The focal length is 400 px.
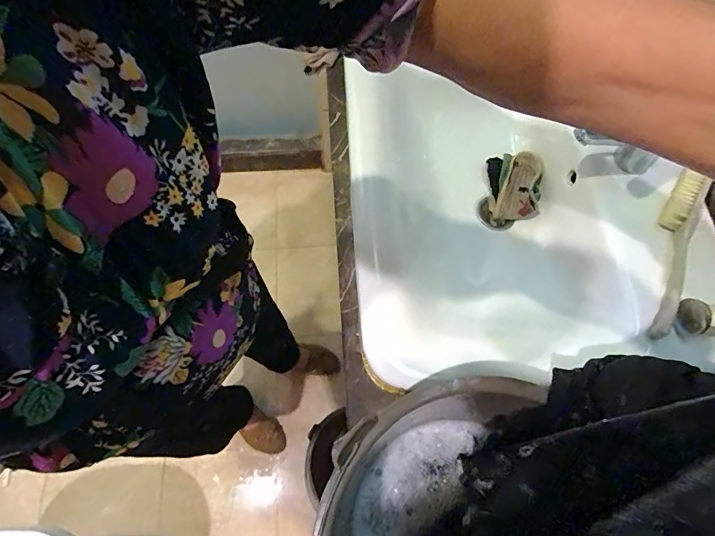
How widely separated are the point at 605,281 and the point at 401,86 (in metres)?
0.394

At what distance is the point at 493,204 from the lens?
64.4cm

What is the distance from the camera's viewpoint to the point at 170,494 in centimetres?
106.3

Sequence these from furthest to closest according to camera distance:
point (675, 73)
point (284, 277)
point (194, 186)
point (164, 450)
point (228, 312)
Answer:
point (284, 277) > point (164, 450) > point (228, 312) > point (194, 186) > point (675, 73)

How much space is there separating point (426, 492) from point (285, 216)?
1.066 m

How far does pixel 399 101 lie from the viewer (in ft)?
1.932

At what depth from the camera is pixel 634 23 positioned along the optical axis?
0.557ft

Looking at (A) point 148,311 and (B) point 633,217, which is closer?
(A) point 148,311

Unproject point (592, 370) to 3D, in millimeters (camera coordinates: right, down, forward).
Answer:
(199, 87, 339)

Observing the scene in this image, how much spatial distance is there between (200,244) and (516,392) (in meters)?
0.280

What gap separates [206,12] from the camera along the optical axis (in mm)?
213

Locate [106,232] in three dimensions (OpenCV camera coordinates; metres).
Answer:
(-0.142, -0.020, 0.225)

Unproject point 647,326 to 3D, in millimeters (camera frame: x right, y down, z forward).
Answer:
(312, 63, 430)

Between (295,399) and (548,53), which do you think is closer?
(548,53)

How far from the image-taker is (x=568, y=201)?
0.559 metres

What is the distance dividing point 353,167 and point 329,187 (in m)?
0.903

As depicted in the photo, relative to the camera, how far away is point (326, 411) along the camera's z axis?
1.136 meters

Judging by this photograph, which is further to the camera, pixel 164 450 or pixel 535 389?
pixel 164 450

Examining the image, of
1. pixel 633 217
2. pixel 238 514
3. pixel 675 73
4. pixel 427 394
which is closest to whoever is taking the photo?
pixel 675 73

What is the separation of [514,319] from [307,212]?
0.978 m

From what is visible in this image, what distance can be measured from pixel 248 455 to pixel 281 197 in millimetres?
801

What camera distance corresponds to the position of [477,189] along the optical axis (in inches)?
25.55

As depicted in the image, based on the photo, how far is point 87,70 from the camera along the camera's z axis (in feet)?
0.605
